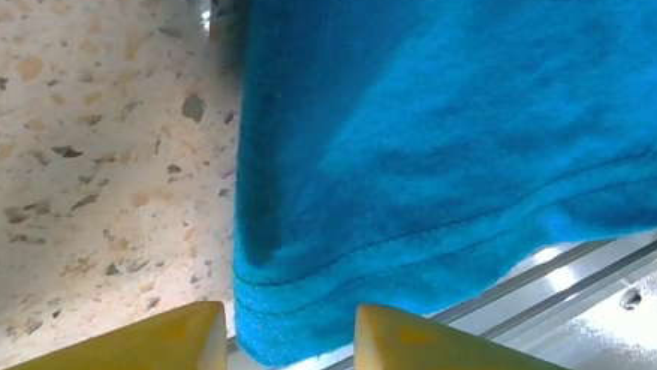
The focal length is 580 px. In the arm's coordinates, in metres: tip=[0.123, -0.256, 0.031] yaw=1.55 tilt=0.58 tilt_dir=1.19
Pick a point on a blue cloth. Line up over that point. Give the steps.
Blue cloth: pixel (506, 32)
Where the gripper would land: (251, 279)
Gap right in the picture ≈ 0.053 m
Gap up in the picture ≈ 0.033 m
Picture right, in the arm's axes = (cos(yaw), sin(yaw)) = (cos(1.55), sin(1.55)) = (0.021, 1.000)
Picture up, in the arm's axes = (-sin(yaw), cos(yaw)) = (-1.000, 0.021)
Move = gap right × picture right + gap up × picture up = 0.053 × (0.021, 1.000) + 0.033 × (-1.000, 0.021) = (-0.032, 0.054) m
New position = tip + move = (0.123, -0.256) + (-0.032, 0.054) = (0.091, -0.202) m
Length of the move = √((-0.032)² + 0.054²) = 0.063 m
Lined up before the move (within 0.02 m)? 0.063 ≥ 0.02, so no
